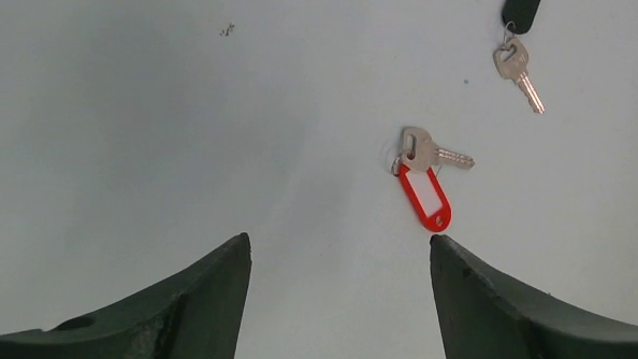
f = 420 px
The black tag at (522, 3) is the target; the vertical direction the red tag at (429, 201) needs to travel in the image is up.
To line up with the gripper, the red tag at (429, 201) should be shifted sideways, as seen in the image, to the left.
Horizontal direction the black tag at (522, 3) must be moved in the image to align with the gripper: left.
